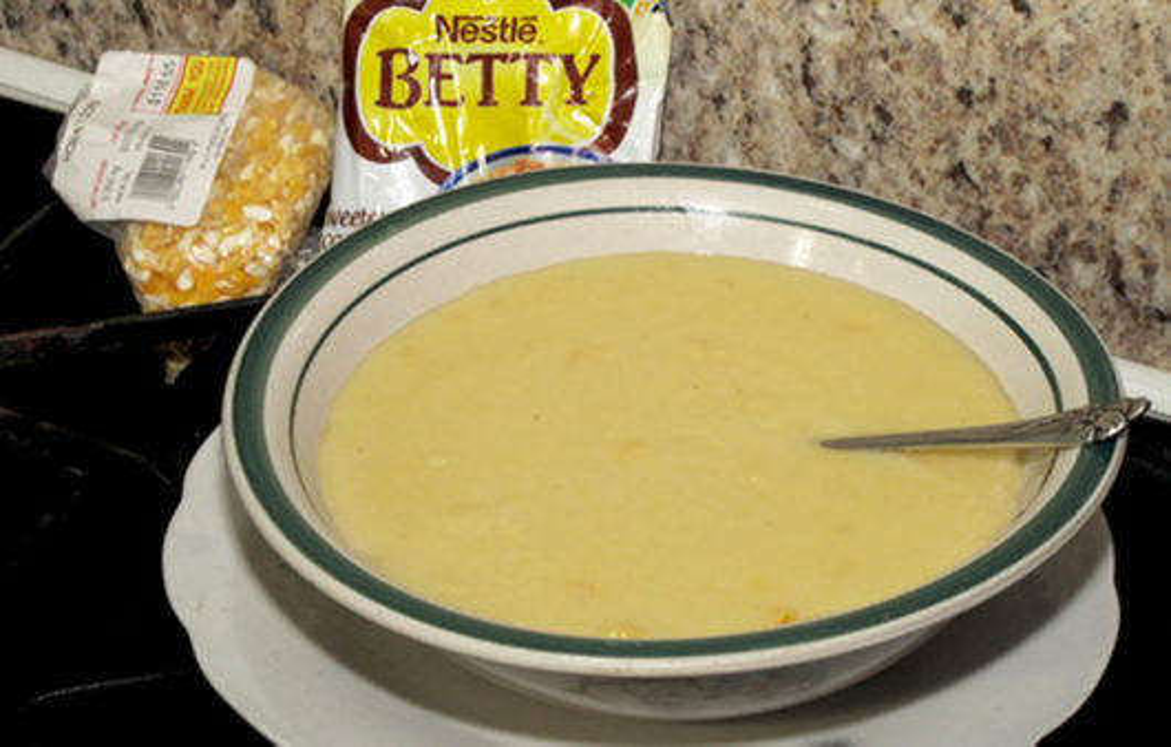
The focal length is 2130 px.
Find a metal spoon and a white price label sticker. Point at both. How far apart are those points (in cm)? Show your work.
Metal spoon: pixel (1017, 432), depth ≈ 53.2 cm
White price label sticker: pixel (149, 135), depth ≈ 74.4 cm
Gap across the image ≈ 27.8 cm
Depth gap = 74.4 - 53.2 = 21.2 cm
Straight-line distance = √(gap across the image² + depth gap²) = √(27.8² + 21.2²) = 35.0 cm
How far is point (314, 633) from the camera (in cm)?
54.2
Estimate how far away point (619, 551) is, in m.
0.520
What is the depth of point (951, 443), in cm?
54.5
